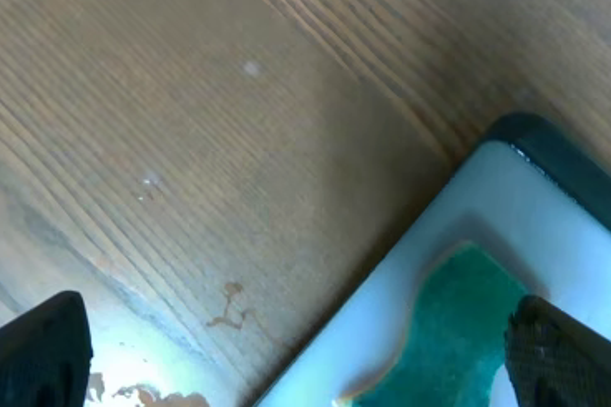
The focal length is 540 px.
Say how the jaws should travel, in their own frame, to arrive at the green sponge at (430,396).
right: 0.068 m; down: 0.170 m; forward: 0.116 m
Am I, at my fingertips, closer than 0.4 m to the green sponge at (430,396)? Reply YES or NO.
YES
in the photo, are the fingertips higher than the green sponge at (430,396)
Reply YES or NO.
YES
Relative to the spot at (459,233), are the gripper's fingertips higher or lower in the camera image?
lower
